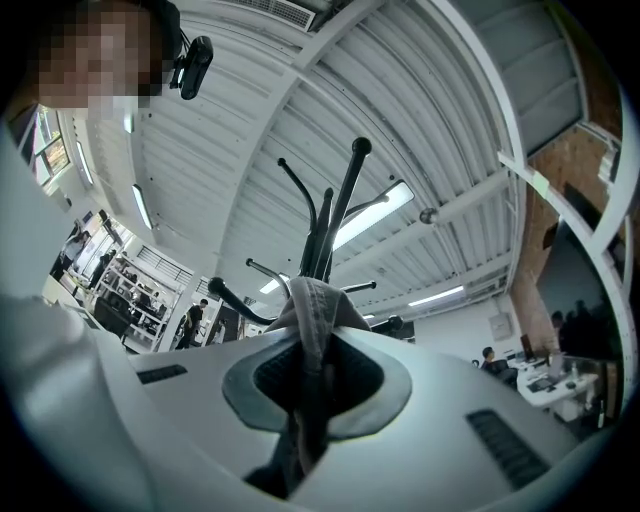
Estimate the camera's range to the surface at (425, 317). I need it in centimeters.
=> 378.4 cm
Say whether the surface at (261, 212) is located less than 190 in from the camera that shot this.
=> Yes
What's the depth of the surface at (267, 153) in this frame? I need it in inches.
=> 56.0 in
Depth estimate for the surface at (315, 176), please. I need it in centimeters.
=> 157.0 cm
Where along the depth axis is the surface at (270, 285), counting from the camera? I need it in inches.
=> 117.9 in
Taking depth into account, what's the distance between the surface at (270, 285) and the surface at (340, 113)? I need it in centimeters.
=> 297.8 cm
